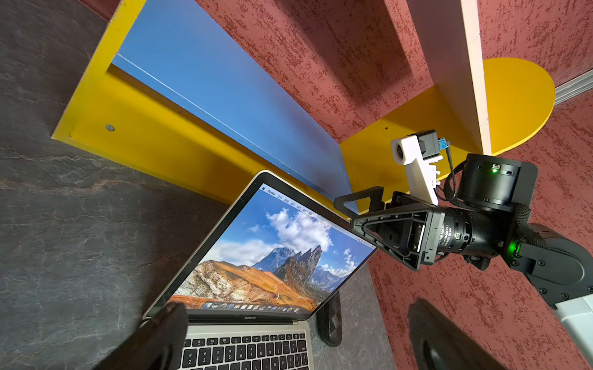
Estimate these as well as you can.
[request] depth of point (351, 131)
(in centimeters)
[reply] 72.5
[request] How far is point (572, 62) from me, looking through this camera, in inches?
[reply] 24.6
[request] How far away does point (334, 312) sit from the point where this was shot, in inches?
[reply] 19.6
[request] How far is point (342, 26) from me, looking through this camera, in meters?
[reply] 0.464
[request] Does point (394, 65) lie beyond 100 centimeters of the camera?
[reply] no
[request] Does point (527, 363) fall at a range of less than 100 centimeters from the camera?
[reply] yes
